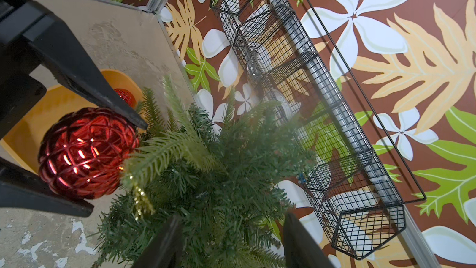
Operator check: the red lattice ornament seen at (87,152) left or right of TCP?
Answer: left
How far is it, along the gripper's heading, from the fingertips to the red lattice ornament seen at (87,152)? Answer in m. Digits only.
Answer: 0.028
